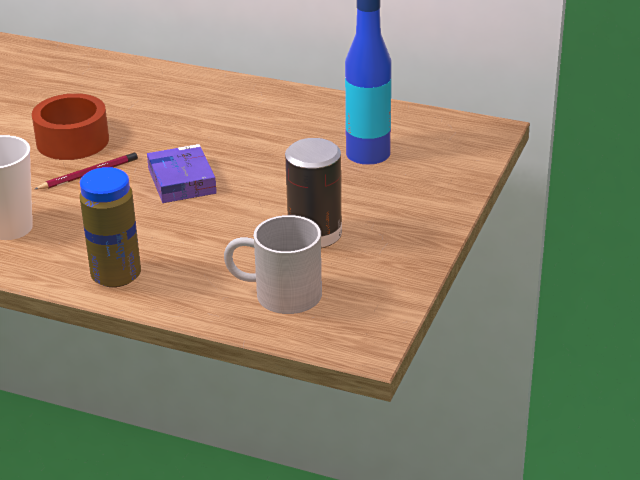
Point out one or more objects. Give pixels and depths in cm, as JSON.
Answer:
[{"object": "mug", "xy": [283, 270], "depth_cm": 153.0}]

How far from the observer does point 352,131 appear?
1.81 m

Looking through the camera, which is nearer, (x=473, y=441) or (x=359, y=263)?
(x=359, y=263)

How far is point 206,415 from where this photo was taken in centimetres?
265.2

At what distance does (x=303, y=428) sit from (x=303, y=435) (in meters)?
0.02

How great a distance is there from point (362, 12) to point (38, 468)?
1.32m

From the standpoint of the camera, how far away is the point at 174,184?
1749mm

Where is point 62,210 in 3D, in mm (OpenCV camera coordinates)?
(-327, -38, 1750)

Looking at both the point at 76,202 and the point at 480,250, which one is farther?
the point at 480,250

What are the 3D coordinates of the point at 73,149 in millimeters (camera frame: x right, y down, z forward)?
(-330, -121, 1844)

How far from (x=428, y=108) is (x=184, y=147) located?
36.3 cm

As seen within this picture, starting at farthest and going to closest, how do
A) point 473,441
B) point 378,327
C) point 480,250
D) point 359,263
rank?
point 473,441
point 480,250
point 359,263
point 378,327

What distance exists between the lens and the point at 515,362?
90.41 inches

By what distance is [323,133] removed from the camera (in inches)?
74.74

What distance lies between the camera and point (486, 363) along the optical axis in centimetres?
232.1

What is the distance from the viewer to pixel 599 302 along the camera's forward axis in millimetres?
3051

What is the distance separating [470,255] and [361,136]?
1.559 ft

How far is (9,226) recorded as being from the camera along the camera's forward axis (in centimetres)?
168.4
